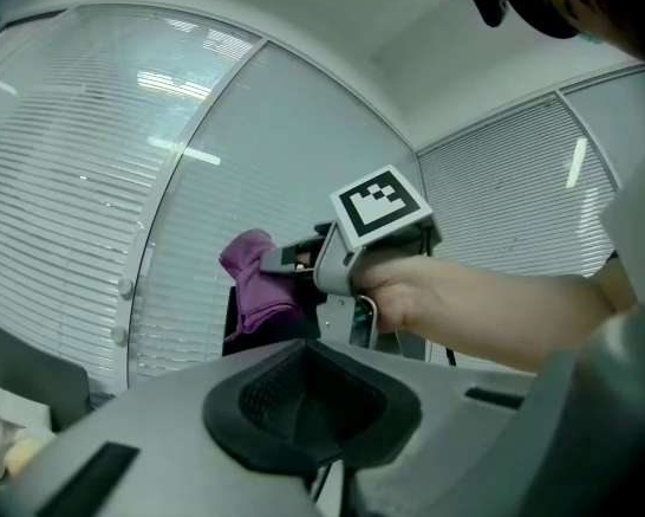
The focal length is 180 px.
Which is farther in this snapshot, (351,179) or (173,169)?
(351,179)

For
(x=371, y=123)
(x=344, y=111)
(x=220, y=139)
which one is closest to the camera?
(x=220, y=139)

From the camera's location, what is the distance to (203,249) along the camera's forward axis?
0.335 metres

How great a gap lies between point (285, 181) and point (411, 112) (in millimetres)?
1517

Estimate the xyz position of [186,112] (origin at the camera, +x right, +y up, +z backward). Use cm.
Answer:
(-35.2, 38.7, -31.2)

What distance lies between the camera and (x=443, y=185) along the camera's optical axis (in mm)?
1075

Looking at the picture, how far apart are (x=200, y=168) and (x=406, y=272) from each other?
47.2cm

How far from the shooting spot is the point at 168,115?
28.5 cm

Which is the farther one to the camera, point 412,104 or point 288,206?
point 412,104

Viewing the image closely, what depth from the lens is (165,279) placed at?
0.277m

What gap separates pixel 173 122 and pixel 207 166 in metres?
0.162

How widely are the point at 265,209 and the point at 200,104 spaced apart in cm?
36.7

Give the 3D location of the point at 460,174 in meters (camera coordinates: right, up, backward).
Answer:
(0.930, 0.555, -0.980)

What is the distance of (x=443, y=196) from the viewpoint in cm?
106.7

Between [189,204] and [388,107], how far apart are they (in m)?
1.536

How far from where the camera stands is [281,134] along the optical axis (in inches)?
20.06

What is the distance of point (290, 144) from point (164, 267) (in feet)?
1.673

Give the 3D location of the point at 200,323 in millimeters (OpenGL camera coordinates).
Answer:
(-248, -135, -306)

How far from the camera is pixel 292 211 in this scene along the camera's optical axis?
49.0cm

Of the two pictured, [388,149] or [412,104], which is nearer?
[388,149]

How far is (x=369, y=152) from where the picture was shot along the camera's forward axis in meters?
0.819

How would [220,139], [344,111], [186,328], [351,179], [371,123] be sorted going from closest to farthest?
[186,328], [220,139], [351,179], [344,111], [371,123]

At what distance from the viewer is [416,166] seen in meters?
1.233
